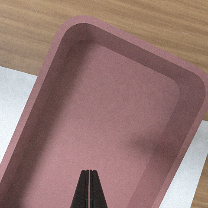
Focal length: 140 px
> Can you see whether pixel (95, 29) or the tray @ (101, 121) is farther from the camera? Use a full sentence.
Of pixel (95, 29) and the tray @ (101, 121), the one with the larger depth is the tray @ (101, 121).
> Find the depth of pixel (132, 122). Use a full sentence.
From the viewpoint of this photo, pixel (132, 122) is 181 mm away.
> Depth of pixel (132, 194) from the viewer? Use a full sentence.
The image puts pixel (132, 194) at a depth of 187 mm.
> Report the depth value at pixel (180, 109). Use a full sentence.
Seen from the camera, pixel (180, 109) lies at a depth of 175 mm.
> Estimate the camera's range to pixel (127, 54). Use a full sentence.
The estimated depth of pixel (127, 54) from the camera is 164 mm.
